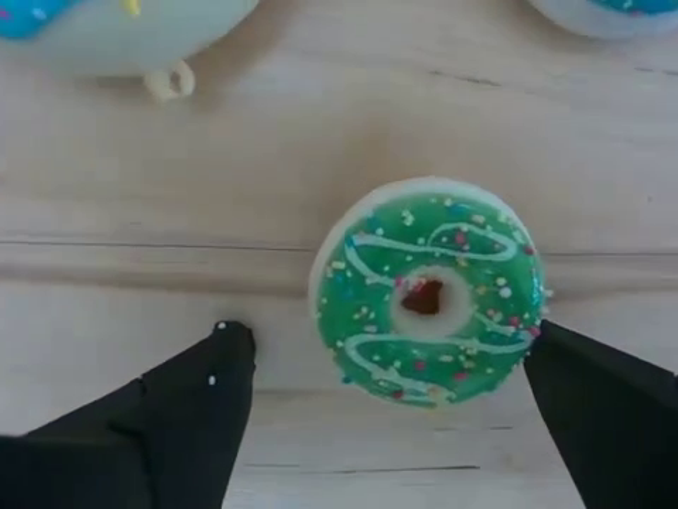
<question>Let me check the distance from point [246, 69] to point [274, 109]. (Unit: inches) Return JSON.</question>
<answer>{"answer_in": 0.4}</answer>
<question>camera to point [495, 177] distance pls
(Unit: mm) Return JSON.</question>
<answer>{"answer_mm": 102}</answer>
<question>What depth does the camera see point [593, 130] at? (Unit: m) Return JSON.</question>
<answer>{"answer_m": 0.101}</answer>
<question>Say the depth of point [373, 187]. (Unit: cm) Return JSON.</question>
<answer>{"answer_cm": 10.2}</answer>
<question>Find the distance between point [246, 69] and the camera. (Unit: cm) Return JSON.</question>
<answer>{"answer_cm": 9.5}</answer>
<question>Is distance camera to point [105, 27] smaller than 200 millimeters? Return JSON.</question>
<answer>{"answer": true}</answer>
